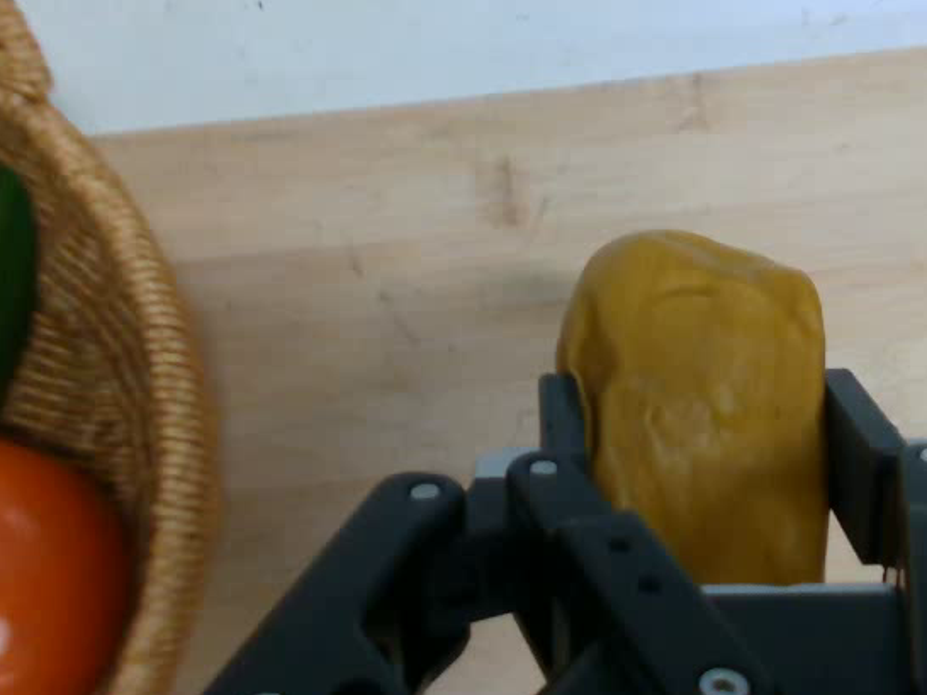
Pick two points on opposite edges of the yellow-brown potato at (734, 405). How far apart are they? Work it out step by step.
Actual size ≈ 4.2 cm
Opposite edges: (584, 409), (825, 404)
Apparent size = √((825 - 584)² + (409 - 404)²) = 241 px
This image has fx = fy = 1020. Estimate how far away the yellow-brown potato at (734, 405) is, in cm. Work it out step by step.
Distance = focal length · actual size / apparent size = 1020 · 4.2 / 241 = 17.8 cm
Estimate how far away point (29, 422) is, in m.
0.307
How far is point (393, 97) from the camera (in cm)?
35.0
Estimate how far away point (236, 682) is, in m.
0.102
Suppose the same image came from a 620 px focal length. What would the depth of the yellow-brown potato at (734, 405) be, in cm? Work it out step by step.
Distance = focal length · actual size / apparent size = 620 · 4.2 / 241 = 10.8 cm
